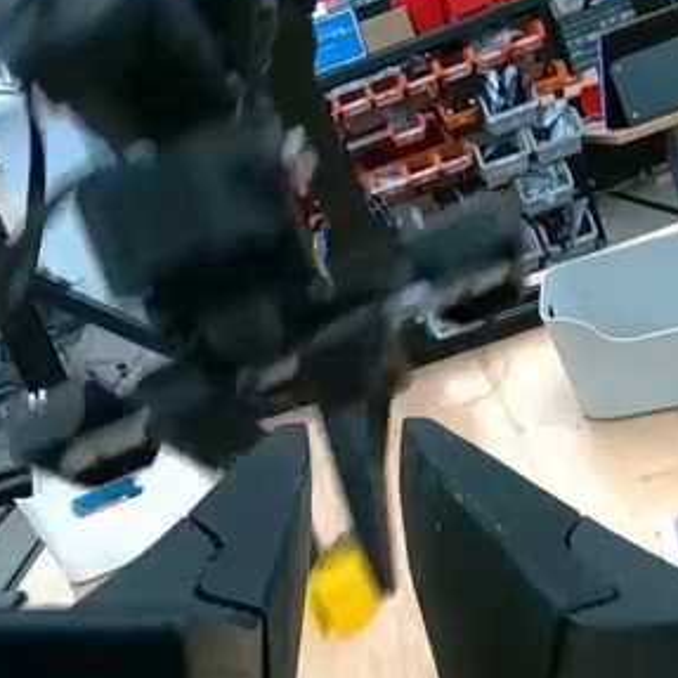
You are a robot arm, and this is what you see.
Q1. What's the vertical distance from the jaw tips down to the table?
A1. roughly 21.5 cm

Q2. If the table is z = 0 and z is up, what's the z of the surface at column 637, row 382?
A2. roughly 2.3 cm

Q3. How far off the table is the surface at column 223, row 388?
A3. roughly 18.8 cm

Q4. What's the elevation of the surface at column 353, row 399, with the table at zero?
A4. roughly 17.4 cm

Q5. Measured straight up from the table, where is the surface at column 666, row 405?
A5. roughly 0.0 cm

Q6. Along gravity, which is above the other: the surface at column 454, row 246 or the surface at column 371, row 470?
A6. the surface at column 454, row 246

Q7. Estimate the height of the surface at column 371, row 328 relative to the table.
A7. roughly 19.2 cm

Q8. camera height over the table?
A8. roughly 26.1 cm

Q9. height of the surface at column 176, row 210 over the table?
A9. roughly 24.7 cm

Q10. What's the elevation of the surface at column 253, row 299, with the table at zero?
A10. roughly 21.1 cm

